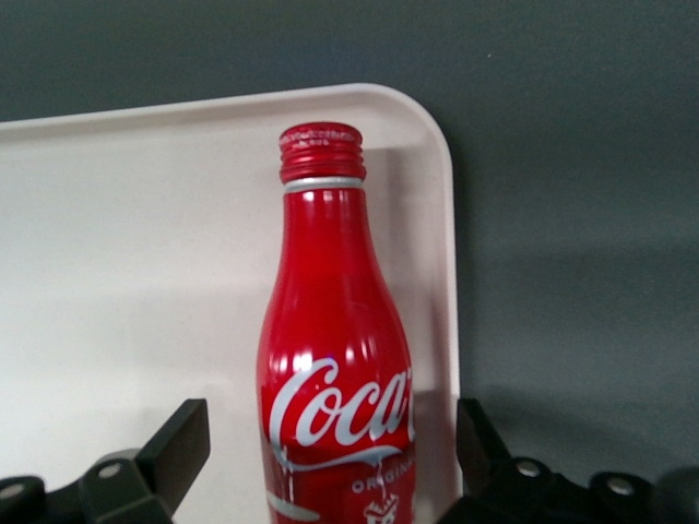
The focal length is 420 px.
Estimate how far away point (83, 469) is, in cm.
19.6
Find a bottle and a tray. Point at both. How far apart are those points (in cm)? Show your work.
Bottle: at (333, 359), depth ≈ 12.8 cm
Tray: at (142, 215), depth ≈ 19.0 cm
Difference across the image ≈ 10.3 cm
Depth difference = 19.0 − 12.8 = 6.2 cm
Distance = √(difference across the image² + depth difference²) = √(10.3² + 6.2²) = 12.0 cm
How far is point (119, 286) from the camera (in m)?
0.192
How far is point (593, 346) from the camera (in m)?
0.162
